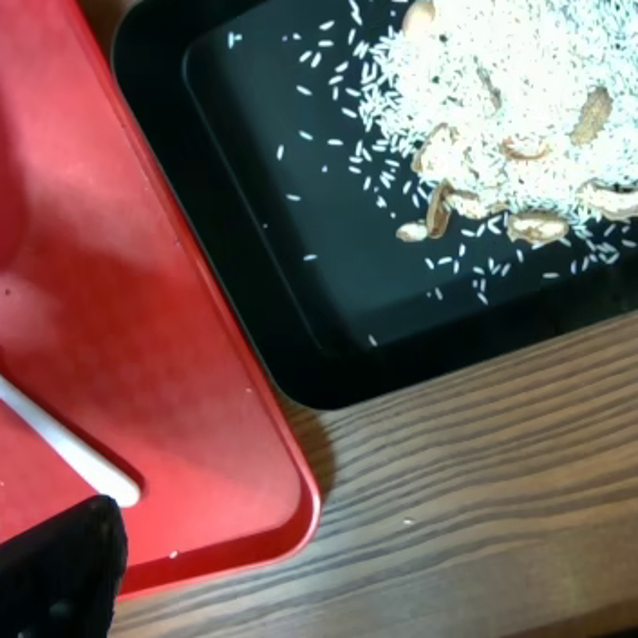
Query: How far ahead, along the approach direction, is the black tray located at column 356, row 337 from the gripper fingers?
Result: Close to 19.6 cm.
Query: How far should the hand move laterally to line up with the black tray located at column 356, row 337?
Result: It comes to 2.6 cm left.
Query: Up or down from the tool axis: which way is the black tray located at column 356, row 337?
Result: Move down.
